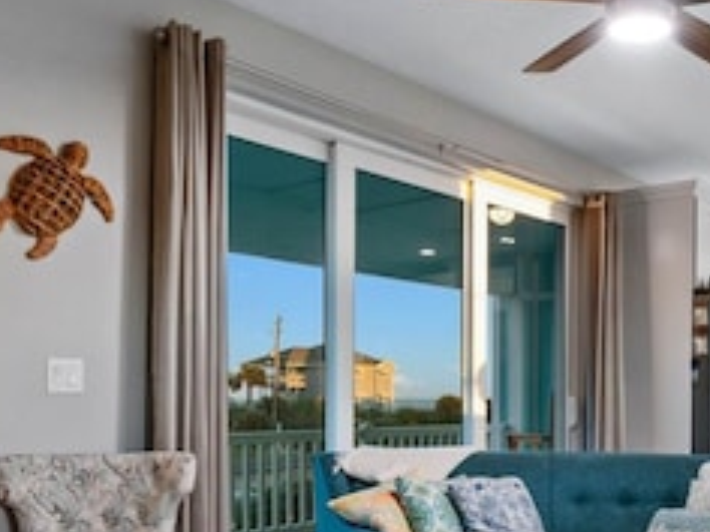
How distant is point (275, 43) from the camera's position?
426 cm

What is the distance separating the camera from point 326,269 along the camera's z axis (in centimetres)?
443

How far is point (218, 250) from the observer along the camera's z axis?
376 centimetres

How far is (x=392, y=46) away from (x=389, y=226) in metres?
0.97

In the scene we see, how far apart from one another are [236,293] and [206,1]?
124cm

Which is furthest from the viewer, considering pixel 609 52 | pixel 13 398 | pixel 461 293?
pixel 461 293

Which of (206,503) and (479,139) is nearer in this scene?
(206,503)

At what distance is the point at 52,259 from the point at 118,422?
0.64 meters

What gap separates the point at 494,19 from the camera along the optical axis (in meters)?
3.98

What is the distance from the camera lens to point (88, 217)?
356 cm

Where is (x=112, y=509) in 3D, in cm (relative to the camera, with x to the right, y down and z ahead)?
(-85, 90, 321)

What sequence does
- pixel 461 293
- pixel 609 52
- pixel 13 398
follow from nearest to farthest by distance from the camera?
pixel 13 398, pixel 609 52, pixel 461 293

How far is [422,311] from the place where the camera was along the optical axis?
16.2 feet

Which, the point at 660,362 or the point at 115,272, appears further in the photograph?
the point at 660,362

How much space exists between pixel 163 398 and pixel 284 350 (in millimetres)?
966

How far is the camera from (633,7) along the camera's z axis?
2.73 metres

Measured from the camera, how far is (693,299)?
17.6 feet

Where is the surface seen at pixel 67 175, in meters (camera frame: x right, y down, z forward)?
(-1.00, -0.29, 3.49)

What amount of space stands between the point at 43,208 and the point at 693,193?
3.95 m

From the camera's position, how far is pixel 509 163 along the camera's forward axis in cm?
531

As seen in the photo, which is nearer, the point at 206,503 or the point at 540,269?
the point at 206,503

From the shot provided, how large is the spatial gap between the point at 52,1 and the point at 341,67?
1.36m

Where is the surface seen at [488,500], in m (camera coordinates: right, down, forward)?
(0.57, 1.00, 3.48)
